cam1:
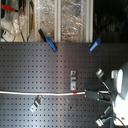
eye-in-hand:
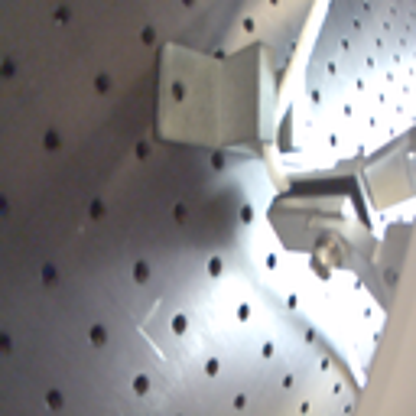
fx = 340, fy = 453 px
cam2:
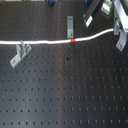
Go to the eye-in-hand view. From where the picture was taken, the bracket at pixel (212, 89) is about 14.1 centimetres away.
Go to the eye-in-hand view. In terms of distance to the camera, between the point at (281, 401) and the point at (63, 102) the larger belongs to the point at (281, 401).
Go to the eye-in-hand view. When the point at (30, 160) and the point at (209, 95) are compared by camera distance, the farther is the point at (209, 95).
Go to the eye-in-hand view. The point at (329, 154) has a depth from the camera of 19.6 centimetres.
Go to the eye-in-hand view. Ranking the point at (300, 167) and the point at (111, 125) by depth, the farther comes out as the point at (300, 167).
